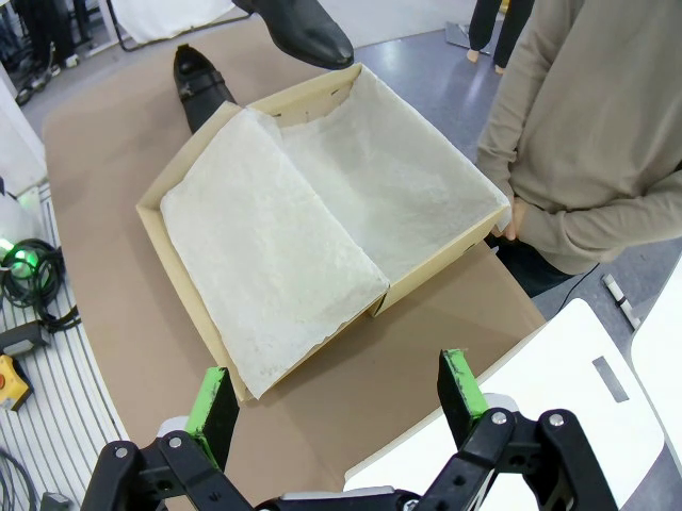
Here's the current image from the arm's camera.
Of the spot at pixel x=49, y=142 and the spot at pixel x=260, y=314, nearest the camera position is the spot at pixel x=260, y=314.
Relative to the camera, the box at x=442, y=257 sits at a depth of 46.3 cm.
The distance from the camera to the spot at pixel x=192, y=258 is 52.2 cm.
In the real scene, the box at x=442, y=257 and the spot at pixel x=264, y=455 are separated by 33.0 cm, point to point.
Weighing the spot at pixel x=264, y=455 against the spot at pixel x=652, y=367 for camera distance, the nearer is the spot at pixel x=264, y=455.
